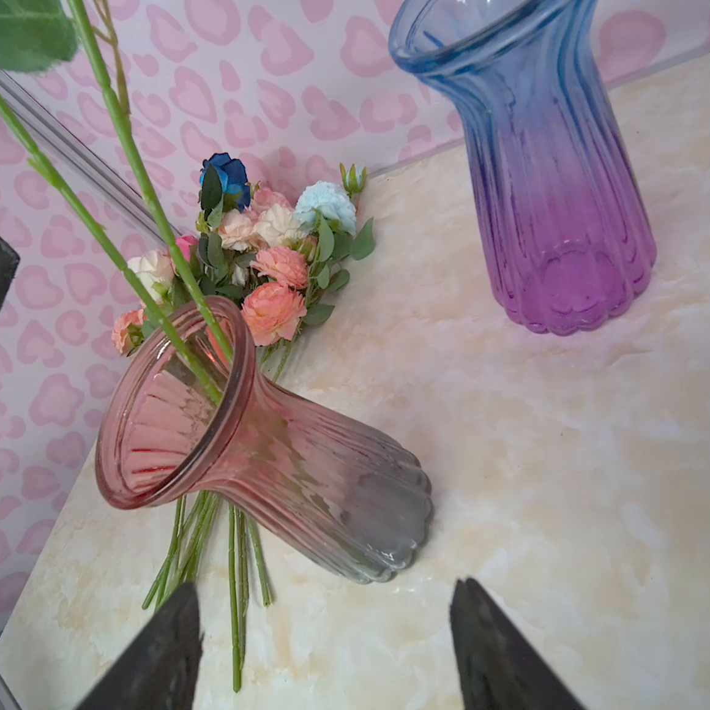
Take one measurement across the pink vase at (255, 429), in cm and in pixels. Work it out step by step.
Real span ≈ 21.1 cm
Endpoints: (118, 386), (429, 483)
Span in pixels = √((429 - 118)² + (483 - 386)²) = 326 px
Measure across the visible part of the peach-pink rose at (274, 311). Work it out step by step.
Real span ≈ 5.9 cm
Endpoints: (268, 283), (280, 338)
Span in pixels = √((280 - 268)² + (338 - 283)²) = 56 px
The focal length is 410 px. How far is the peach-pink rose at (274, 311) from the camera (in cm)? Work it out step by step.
Depth = focal length × real span / span in pixels = 410 × 5.9 / 56 = 43.2 cm
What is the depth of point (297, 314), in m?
0.463
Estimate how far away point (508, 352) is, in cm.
33.3
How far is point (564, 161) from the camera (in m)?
0.212
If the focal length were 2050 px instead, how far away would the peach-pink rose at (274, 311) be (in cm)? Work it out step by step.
Depth = focal length × real span / span in pixels = 2050 × 5.9 / 56 = 216.0 cm
